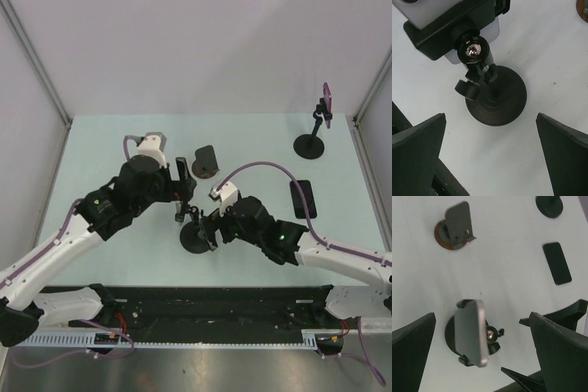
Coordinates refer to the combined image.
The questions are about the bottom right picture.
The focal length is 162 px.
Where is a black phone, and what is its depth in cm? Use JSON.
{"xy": [557, 263], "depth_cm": 54.3}
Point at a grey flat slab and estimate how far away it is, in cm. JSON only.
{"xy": [470, 332], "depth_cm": 19.7}
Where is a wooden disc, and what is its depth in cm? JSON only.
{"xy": [439, 236], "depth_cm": 42.9}
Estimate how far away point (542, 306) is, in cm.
49.5
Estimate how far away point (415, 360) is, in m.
0.108
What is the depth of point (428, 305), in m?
0.392
